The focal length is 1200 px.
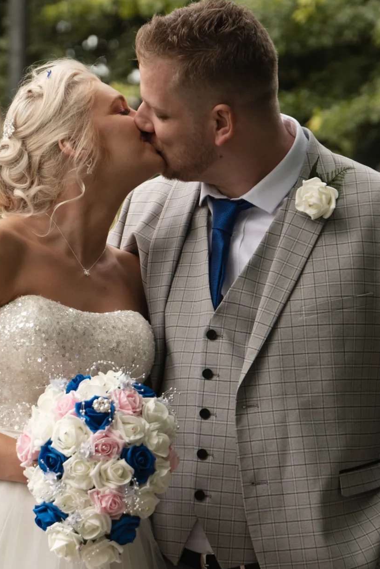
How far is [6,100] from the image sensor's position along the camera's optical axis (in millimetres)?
14730

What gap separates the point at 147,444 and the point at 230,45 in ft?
3.11

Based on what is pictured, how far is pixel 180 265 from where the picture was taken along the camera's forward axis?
3.00m

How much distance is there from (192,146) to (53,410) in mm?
730

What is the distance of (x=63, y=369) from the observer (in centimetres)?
286

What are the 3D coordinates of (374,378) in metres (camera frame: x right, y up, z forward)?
(0.42, -0.22, 2.76)

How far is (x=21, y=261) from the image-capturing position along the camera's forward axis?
9.60 ft

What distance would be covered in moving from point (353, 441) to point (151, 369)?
58 cm

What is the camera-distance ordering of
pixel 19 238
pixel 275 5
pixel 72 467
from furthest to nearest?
1. pixel 275 5
2. pixel 19 238
3. pixel 72 467

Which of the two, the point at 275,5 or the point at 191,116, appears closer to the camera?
the point at 191,116

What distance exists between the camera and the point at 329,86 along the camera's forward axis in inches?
466

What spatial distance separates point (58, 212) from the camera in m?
3.05

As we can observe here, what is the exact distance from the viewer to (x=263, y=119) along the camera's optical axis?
9.47 ft

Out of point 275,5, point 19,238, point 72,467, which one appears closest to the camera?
point 72,467

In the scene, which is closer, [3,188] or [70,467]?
[70,467]

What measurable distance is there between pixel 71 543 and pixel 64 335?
2.01ft

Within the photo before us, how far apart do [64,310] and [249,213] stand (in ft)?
1.65

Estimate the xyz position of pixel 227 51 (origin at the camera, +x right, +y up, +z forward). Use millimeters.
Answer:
(85, 530, 2808)

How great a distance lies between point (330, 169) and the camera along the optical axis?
2.90 m

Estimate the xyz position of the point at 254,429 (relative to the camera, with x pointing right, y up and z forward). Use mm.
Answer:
(147, -328, 2706)

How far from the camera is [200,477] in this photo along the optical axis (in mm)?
2765

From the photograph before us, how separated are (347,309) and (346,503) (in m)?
0.44
